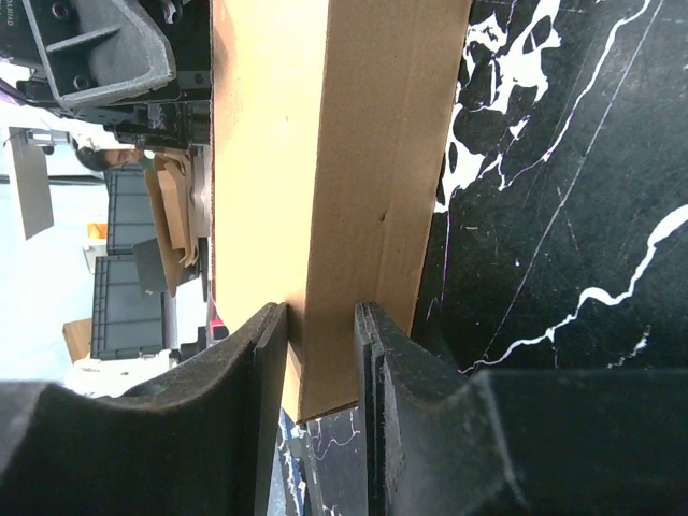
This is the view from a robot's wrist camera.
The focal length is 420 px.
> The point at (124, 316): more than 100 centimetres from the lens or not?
Yes.
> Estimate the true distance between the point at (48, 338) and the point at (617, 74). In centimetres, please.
321
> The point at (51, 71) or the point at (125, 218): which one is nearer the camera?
point at (51, 71)
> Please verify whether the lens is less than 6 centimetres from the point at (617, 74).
No.
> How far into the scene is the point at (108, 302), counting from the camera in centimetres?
225
